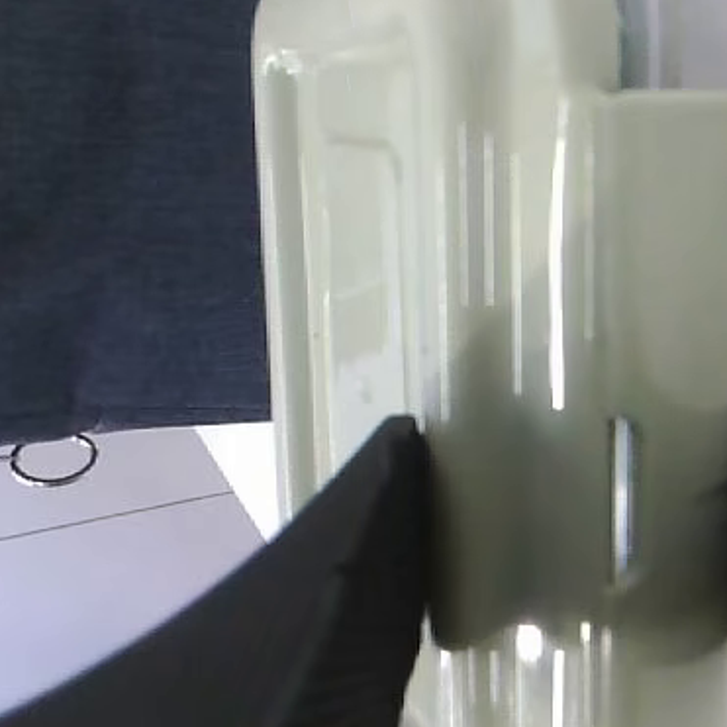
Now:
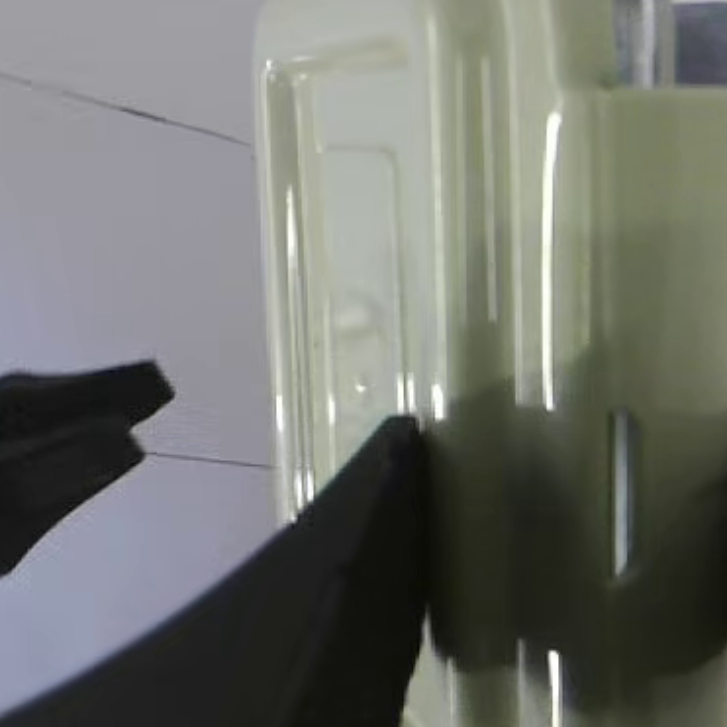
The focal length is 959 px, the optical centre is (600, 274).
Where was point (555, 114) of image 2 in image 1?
moved
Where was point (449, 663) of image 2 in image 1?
moved
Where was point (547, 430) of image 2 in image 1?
moved
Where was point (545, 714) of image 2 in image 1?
moved
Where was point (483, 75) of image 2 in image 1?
moved
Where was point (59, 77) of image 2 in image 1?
out of view
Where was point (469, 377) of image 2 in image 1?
moved
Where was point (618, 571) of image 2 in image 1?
moved
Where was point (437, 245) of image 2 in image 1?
moved
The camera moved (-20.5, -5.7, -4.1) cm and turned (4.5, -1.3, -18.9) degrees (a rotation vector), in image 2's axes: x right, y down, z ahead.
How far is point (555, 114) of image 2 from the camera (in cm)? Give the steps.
In image 1: it moved, so can't triangulate
Depth by eye ~ 9.6 cm
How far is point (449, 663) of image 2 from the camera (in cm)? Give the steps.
In image 1: it moved, so can't triangulate
Depth by eye ~ 11.2 cm
